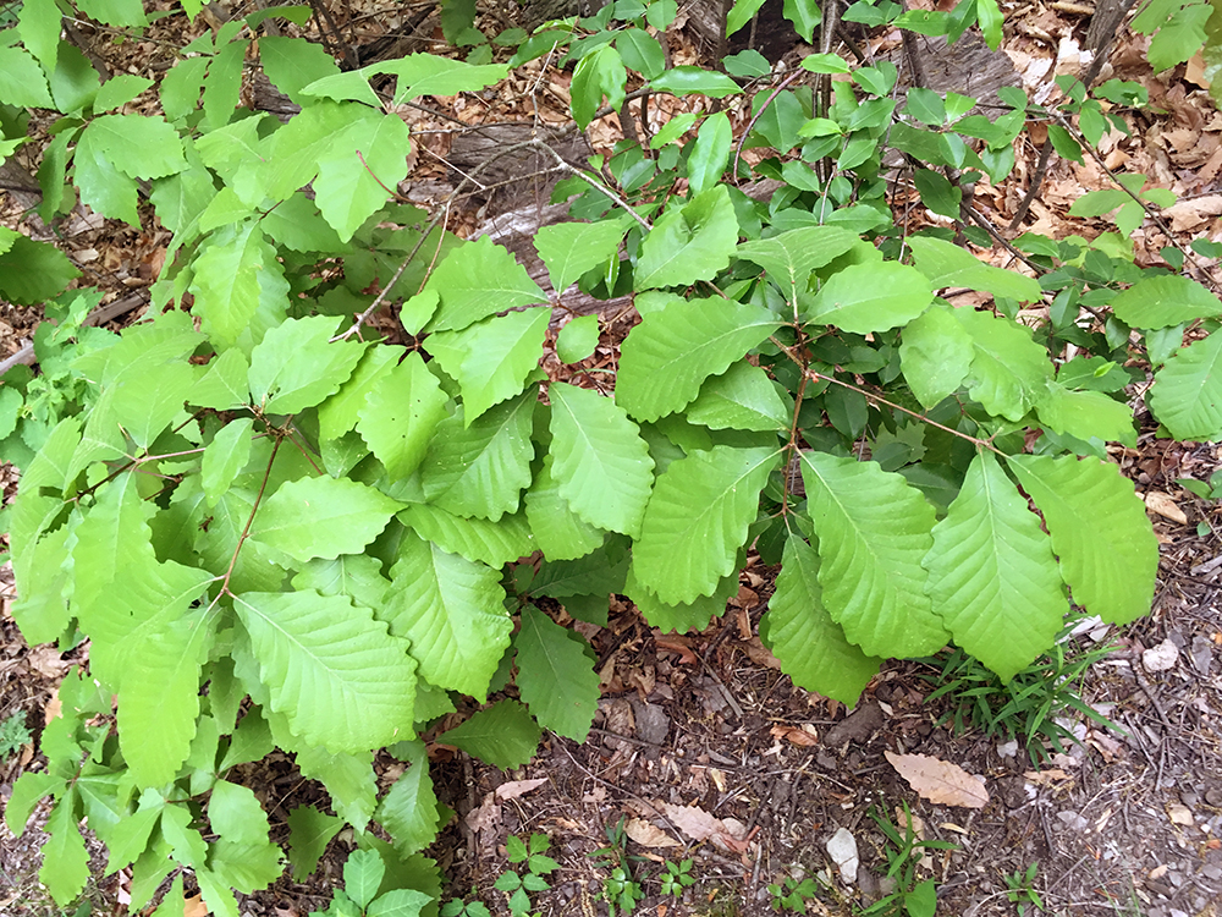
A grasp on the young light green leaf @ x=995, y=572 requires a jaw opening of about 7.6 cm.
The overall length of the young light green leaf @ x=995, y=572 works out to 13.0 cm.
The image puts the young light green leaf @ x=995, y=572 at a depth of 50.4 cm.
